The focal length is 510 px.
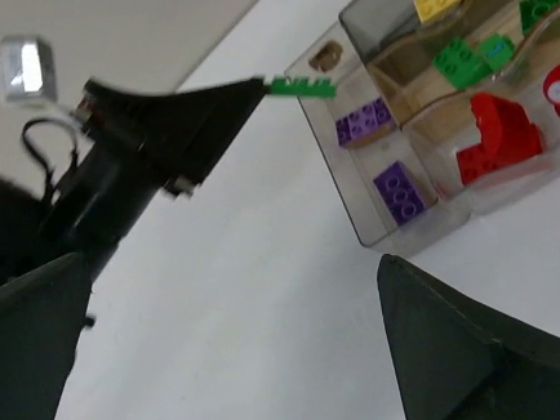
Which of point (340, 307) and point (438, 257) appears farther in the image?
point (340, 307)

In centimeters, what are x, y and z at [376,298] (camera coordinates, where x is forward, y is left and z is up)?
(47.5, -8.8, -8.1)

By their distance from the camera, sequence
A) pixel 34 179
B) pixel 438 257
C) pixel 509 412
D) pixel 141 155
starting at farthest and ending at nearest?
pixel 34 179, pixel 438 257, pixel 141 155, pixel 509 412

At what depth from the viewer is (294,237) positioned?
1.837ft

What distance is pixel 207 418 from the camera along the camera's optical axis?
579 millimetres

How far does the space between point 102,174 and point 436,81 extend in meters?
0.326

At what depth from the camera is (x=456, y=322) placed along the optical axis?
0.313ft

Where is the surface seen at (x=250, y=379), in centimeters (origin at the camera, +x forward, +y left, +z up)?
(55.0, 3.2, -18.4)

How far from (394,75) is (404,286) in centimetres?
39.9

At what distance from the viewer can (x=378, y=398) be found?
448 mm

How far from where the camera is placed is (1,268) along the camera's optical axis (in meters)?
0.316

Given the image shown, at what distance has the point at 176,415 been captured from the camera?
61.4cm

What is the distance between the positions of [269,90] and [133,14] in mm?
426

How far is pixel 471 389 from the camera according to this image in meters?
0.089

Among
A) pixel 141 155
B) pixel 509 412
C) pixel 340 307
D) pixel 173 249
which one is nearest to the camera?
pixel 509 412

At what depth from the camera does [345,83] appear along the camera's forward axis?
0.566m

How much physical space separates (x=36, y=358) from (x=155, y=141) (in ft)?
0.746

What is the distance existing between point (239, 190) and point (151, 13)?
0.282 m

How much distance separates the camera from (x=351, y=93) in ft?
1.827

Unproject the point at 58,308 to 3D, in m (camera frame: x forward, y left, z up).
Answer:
(0.124, 0.056, -0.025)

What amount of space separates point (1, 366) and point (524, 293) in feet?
1.255

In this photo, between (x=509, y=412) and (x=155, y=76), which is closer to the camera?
(x=509, y=412)

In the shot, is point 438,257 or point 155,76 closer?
point 438,257
